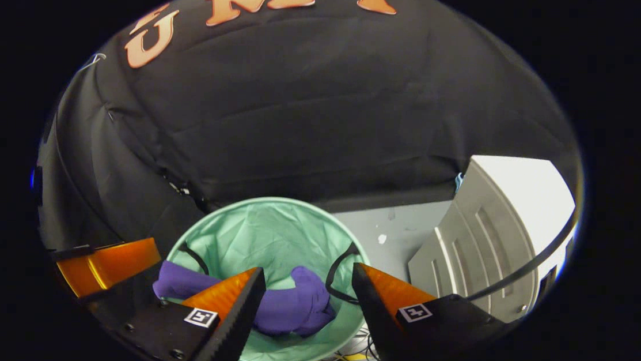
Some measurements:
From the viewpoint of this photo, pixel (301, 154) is 766 mm away.
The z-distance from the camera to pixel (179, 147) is 617 mm.
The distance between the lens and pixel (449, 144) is 791 mm.
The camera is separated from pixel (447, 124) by 708 mm.
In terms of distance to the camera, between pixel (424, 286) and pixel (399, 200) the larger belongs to pixel (399, 200).
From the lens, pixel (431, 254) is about 463 mm away.
